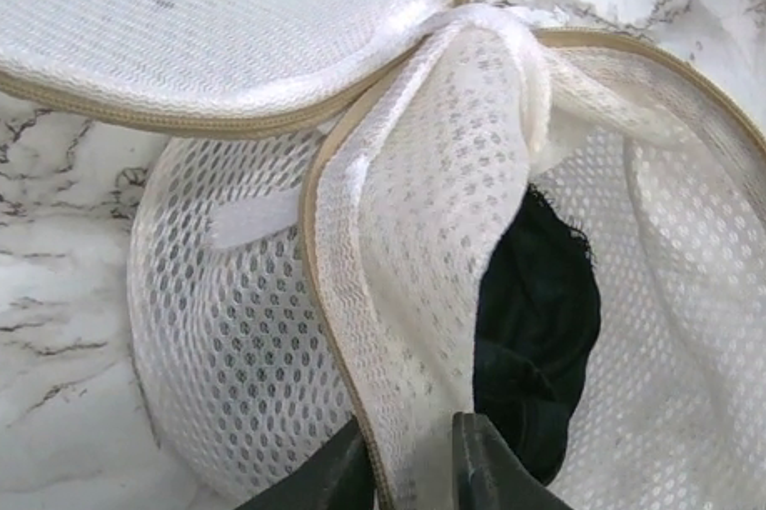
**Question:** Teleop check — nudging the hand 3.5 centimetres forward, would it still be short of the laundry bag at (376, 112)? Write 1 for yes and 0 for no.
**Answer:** 1

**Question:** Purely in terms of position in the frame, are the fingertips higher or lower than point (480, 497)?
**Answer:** higher

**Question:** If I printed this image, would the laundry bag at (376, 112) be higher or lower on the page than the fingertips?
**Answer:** higher

